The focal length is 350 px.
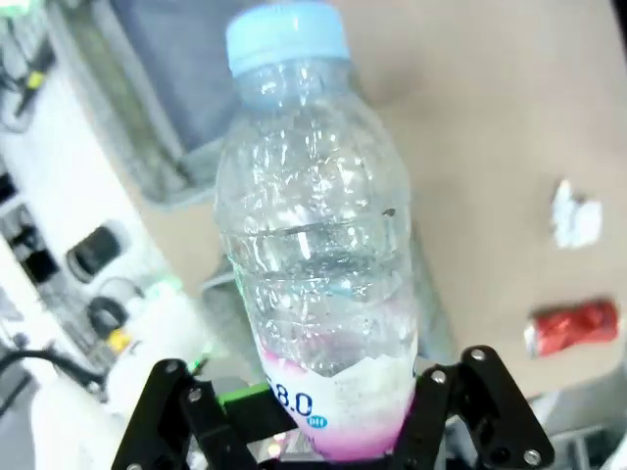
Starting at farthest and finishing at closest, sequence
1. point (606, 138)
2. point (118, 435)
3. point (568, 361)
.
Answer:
point (118, 435), point (568, 361), point (606, 138)

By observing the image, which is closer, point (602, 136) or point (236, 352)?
point (602, 136)

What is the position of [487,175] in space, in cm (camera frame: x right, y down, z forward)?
(16.7, -6.7, 30.9)

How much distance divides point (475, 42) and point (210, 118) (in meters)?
0.263

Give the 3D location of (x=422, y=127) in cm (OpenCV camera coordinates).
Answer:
(10.1, -10.7, 30.3)

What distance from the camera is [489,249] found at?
0.346m

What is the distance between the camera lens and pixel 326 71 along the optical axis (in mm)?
84

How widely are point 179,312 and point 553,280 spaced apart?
2.016ft

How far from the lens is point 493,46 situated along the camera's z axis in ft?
0.812

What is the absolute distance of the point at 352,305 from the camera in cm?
8.5

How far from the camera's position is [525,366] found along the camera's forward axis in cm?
41.4

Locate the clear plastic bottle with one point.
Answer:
[313,255]

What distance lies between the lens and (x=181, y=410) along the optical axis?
9.7cm

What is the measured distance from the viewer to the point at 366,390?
8.5 centimetres

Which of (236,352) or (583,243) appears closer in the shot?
(583,243)

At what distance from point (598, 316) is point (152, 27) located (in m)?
0.599

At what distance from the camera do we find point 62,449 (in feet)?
1.137

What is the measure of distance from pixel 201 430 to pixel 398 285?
0.065 meters
